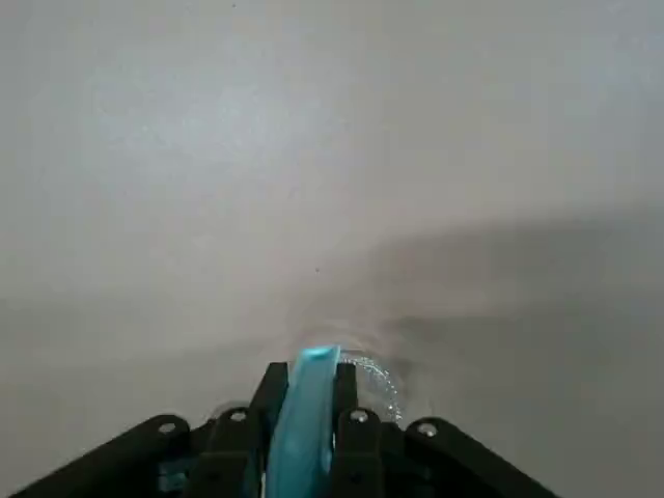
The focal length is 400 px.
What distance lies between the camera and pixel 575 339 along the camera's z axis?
252mm

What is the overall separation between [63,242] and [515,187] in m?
0.296

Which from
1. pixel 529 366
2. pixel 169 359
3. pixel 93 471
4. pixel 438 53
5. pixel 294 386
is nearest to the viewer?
pixel 93 471

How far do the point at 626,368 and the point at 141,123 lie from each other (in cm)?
34.4

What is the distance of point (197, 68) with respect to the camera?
24.4cm

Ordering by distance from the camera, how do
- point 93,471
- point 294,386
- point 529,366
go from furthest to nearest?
point 529,366 → point 294,386 → point 93,471

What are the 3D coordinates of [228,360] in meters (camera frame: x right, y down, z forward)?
(-0.072, 0.073, 0.276)

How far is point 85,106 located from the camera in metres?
0.254

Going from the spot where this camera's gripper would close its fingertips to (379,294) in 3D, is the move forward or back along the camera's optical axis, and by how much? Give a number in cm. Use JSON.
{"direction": "forward", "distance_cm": 10.3}

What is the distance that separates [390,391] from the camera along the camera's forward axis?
10.53 inches

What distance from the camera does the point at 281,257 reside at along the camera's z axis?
0.854ft

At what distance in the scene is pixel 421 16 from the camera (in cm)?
22.8

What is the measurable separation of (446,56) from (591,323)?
0.607 ft

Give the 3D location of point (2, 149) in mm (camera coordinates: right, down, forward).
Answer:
(-219, -69, 264)

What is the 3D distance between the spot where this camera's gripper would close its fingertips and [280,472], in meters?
0.047

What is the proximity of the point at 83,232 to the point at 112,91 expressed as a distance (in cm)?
9.4

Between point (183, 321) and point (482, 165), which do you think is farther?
point (183, 321)

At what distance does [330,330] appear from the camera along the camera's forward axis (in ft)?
0.872

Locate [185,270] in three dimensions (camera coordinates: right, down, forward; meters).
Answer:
(-0.099, 0.010, 0.267)

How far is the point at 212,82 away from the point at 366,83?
0.094 m

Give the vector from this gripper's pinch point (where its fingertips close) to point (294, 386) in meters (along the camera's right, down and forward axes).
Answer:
(-0.006, -0.003, -0.011)

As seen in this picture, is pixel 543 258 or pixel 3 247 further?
pixel 3 247

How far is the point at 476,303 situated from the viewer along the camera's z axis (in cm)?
25.4

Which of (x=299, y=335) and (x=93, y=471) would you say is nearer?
(x=93, y=471)

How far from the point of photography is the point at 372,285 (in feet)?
0.846

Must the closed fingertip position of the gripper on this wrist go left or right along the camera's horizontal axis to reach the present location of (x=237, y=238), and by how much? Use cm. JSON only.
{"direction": "left", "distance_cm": 5.4}

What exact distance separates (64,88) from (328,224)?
0.619 feet
